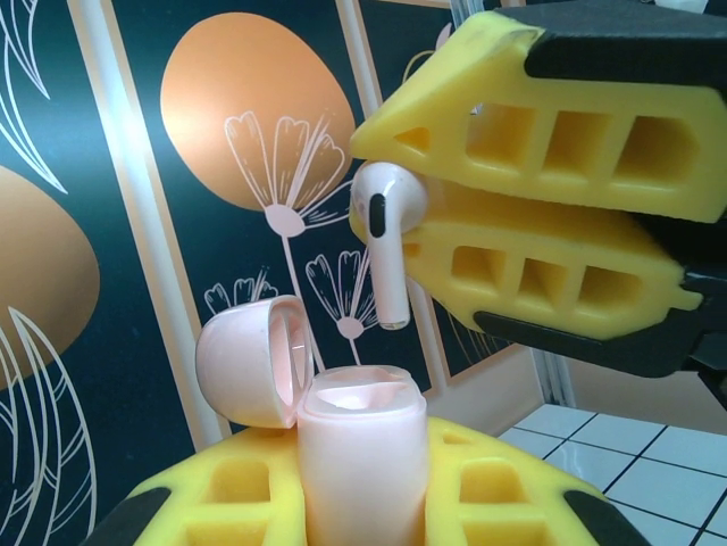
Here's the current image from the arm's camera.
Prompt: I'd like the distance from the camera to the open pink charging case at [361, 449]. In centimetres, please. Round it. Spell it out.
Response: Six centimetres.

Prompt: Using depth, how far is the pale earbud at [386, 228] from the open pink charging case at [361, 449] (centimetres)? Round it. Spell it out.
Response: Four centimetres.

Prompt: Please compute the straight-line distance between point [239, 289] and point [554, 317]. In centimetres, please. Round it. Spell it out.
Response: Forty-nine centimetres.

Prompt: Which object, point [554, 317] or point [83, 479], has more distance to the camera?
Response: Point [83, 479].

